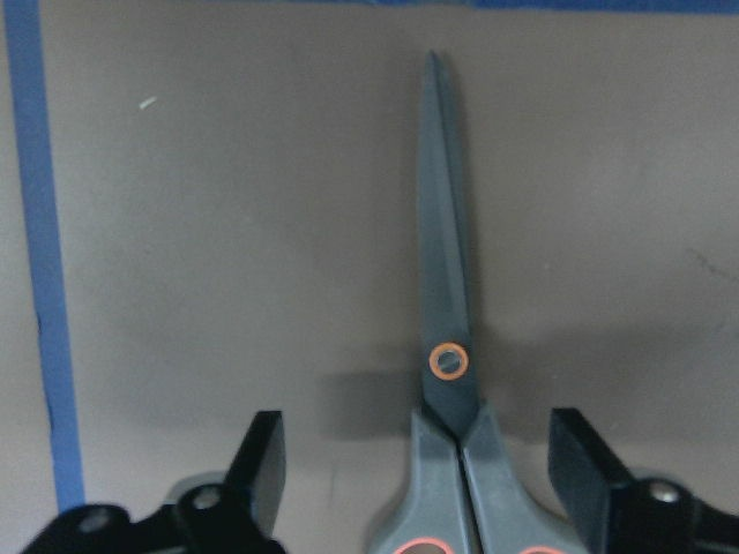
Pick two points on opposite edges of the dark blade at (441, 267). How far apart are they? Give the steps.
True size ≈ 10.4 cm
Edges: (427, 59), (453, 436)
Apparent size = √((453 - 427)² + (436 - 59)²) = 378 px
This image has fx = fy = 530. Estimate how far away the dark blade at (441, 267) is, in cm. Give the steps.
Distance = focal length · true size / apparent size = 530 · 10.4 / 378 = 14.6 cm
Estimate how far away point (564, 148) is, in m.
0.141
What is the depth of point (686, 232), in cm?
14.3
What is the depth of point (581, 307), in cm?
14.9
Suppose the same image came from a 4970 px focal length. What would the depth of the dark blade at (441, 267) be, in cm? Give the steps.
Distance = focal length · true size / apparent size = 4970 · 10.4 / 378 = 136.7 cm
